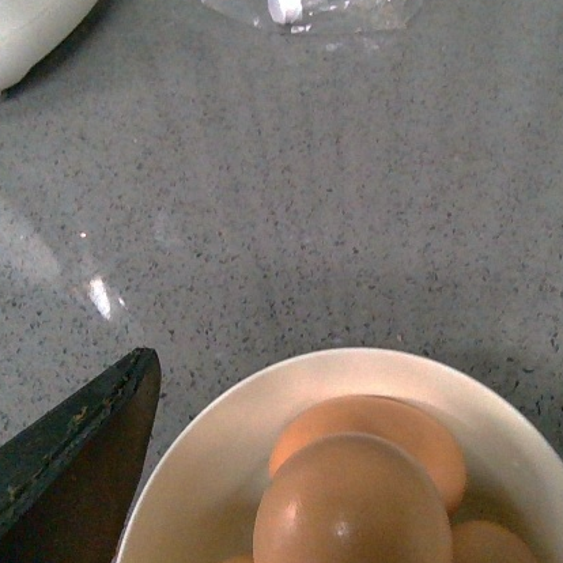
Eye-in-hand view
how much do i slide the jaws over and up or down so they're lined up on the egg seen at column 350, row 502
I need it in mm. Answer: left 3, down 41
